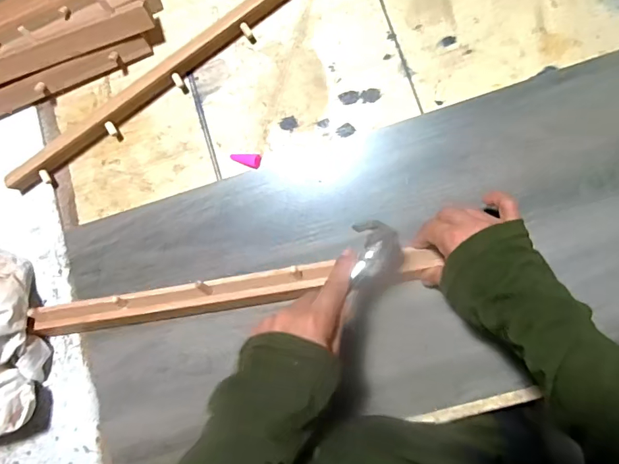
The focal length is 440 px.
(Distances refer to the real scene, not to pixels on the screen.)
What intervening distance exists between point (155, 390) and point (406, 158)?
37.9 cm

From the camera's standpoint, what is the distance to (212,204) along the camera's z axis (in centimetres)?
49.8

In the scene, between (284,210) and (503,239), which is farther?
(284,210)

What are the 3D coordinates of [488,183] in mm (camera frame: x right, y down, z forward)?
(180, -49, 439)

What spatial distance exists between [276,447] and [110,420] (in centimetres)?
27.5

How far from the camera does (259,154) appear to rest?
48.7cm

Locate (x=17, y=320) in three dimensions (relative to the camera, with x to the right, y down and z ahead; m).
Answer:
(-0.304, 0.091, 0.473)

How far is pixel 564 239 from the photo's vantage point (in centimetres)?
42.8

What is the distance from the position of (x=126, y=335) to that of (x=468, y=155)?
0.422m

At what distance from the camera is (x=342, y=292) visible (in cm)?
36.9

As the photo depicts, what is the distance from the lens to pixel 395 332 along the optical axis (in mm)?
454

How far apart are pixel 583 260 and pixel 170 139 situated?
45.3 centimetres

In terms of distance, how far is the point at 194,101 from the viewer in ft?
1.659

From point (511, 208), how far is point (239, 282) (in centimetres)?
27.5

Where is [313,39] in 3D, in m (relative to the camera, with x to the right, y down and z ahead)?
(0.004, -0.219, 0.487)

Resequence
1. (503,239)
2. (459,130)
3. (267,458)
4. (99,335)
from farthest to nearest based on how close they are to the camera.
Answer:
1. (99,335)
2. (459,130)
3. (503,239)
4. (267,458)

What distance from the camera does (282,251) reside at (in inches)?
19.18

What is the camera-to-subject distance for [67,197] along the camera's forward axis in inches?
20.74

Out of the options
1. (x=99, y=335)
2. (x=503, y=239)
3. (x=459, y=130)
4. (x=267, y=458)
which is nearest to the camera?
(x=267, y=458)

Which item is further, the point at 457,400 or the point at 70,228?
the point at 70,228

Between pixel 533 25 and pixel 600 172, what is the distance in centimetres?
16.7

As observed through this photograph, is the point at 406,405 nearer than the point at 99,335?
Yes

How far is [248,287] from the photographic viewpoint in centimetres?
46.9
